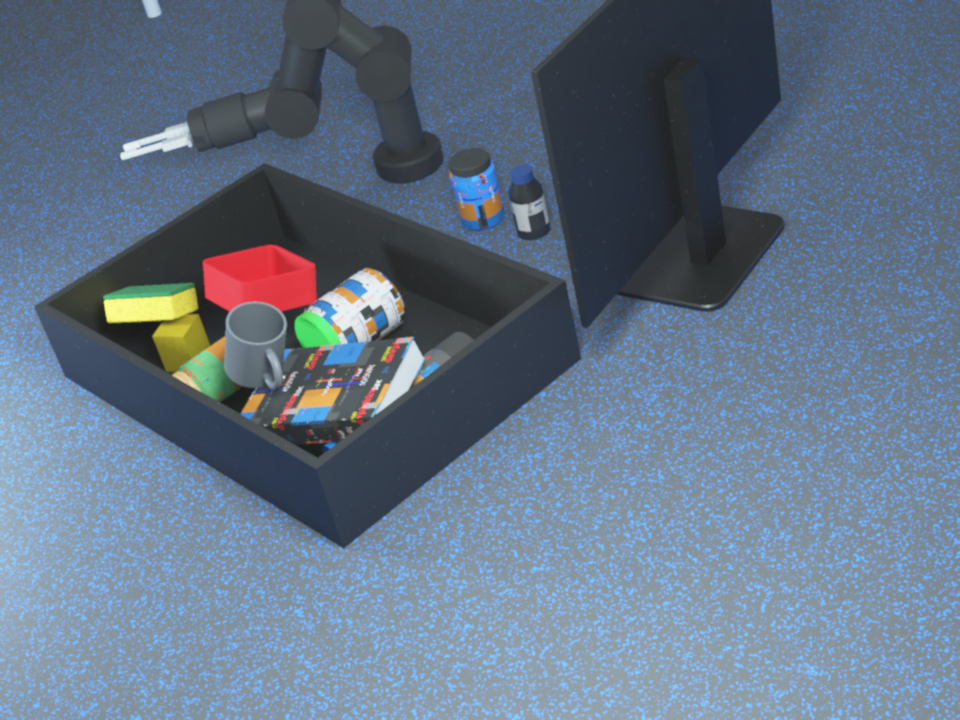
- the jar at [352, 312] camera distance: 2.0m
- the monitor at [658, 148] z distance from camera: 2.0m
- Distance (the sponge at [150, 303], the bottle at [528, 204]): 0.5m
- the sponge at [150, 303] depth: 2.1m
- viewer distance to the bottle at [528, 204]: 2.2m
